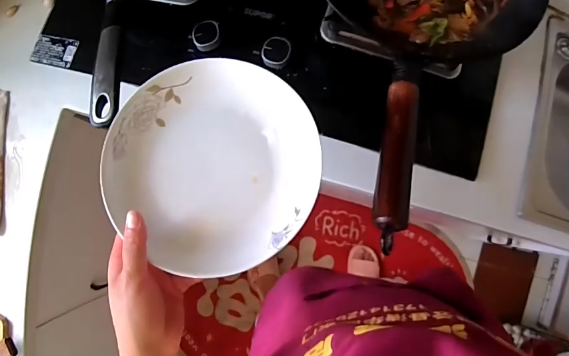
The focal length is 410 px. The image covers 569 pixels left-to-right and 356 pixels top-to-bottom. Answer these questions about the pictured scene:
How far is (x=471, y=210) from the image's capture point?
1.778 feet

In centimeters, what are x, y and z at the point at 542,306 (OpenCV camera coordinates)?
(93.5, 47.6, 124.2)

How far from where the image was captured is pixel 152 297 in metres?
0.319

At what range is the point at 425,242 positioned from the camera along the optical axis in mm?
1315

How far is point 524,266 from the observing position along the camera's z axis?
127.8 cm

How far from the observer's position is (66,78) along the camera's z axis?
0.576 m

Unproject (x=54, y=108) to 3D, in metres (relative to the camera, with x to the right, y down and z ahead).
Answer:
(-0.374, -0.112, 0.573)

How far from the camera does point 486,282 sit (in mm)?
1264

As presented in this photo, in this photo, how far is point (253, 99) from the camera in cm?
39.8

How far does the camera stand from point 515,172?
547 mm

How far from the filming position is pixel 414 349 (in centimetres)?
24.7

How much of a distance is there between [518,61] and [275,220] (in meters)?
0.480

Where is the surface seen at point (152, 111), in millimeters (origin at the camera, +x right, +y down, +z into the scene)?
(-132, -65, 387)
